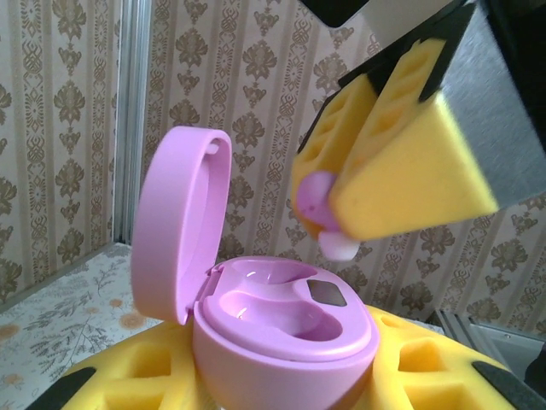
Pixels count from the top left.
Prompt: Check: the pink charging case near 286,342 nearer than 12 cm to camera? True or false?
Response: true

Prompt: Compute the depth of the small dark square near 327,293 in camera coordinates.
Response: 8.1 cm

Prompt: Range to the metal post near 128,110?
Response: 69.4 cm

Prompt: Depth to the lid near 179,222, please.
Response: 5.2 cm

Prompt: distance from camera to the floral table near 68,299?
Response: 53.1 cm

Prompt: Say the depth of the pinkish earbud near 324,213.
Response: 9.5 cm

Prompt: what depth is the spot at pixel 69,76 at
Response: 55.1 cm

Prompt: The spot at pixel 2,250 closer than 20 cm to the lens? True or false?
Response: false

